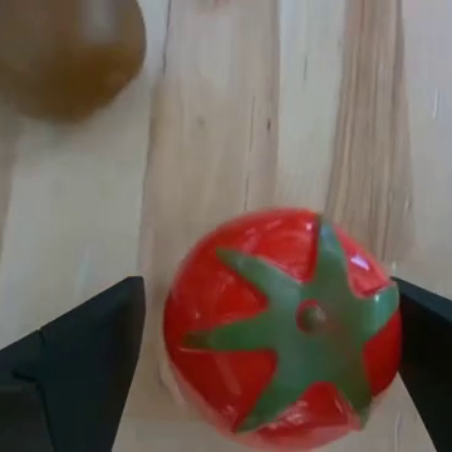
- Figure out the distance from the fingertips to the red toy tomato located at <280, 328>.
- about 2.8 cm
